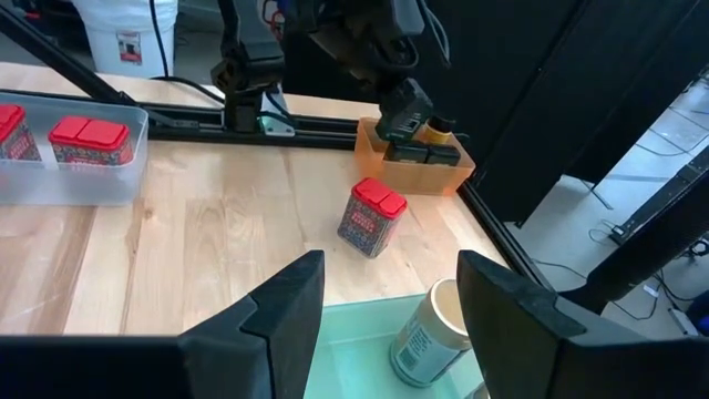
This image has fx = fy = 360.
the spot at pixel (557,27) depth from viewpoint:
4.0 ft
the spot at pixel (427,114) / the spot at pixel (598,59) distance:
4.2 ft
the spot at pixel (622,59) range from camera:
4.5 ft
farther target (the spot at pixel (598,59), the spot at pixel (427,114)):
the spot at pixel (598,59)
